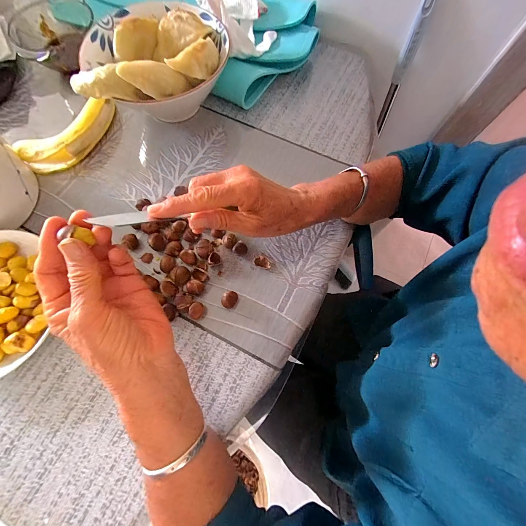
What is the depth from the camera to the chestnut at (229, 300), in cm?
31.4
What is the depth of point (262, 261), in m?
0.33
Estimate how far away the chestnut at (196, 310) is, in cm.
30.9
